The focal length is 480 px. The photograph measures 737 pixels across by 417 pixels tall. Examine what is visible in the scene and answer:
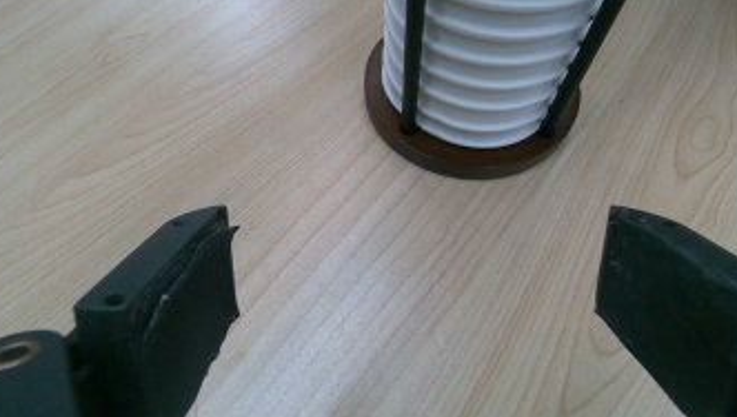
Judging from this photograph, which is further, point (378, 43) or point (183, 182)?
point (378, 43)

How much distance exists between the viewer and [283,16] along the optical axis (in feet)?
0.932

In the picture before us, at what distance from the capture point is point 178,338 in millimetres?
76

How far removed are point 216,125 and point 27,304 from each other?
115mm

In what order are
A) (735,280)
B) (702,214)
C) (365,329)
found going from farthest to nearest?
(702,214) > (365,329) > (735,280)

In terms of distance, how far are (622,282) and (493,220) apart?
125 mm

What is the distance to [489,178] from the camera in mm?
226

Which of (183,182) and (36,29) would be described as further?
(36,29)

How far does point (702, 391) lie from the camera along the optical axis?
0.240 feet

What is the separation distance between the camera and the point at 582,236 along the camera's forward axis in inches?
8.36

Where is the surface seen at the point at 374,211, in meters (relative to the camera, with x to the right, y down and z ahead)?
(0.002, 0.002, 0.220)

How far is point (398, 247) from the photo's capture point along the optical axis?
0.211 m

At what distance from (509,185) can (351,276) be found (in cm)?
8.6

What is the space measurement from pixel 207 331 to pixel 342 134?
167 mm

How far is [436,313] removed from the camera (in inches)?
7.74

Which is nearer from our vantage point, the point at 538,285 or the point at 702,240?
the point at 702,240

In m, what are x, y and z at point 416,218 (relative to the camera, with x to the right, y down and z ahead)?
(0.021, 0.005, 0.218)

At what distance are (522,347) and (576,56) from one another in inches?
4.50

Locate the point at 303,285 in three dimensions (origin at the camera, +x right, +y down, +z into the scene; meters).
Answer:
(-0.028, 0.032, 0.203)

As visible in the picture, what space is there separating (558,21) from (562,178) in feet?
0.279

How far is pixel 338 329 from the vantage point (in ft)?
0.637

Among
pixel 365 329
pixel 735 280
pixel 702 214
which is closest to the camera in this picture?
pixel 735 280

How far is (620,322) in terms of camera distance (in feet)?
0.309
